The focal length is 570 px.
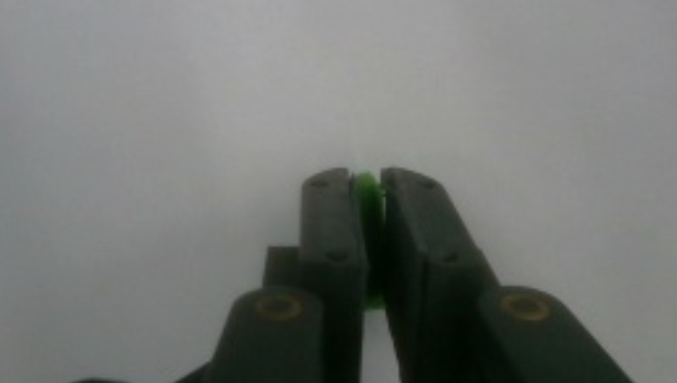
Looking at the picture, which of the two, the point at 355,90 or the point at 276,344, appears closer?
the point at 276,344

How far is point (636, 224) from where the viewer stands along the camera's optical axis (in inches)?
5.01

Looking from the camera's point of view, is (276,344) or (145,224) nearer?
(276,344)

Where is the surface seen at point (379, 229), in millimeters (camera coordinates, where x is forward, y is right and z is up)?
(95, 7, -6)

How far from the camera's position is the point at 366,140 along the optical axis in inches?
4.88

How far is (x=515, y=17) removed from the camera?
0.13m

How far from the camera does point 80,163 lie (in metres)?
0.12

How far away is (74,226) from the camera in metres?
0.12

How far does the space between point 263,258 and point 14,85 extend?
2.59 inches

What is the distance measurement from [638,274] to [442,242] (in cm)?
7.3

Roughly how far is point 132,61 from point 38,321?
5.9 cm

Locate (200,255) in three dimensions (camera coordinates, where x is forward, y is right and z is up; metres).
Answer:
(0.121, -0.029, -0.014)

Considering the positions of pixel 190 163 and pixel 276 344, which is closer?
pixel 276 344

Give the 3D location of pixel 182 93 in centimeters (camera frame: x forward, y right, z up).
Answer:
(12.2, -3.4, 2.1)

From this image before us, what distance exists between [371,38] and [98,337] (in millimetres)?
87

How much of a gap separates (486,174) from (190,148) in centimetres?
6.4

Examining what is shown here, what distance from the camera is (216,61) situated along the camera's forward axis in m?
0.12

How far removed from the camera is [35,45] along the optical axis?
12.0cm

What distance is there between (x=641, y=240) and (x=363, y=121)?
6.6 centimetres

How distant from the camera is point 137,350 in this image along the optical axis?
119 millimetres

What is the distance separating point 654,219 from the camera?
0.13 meters
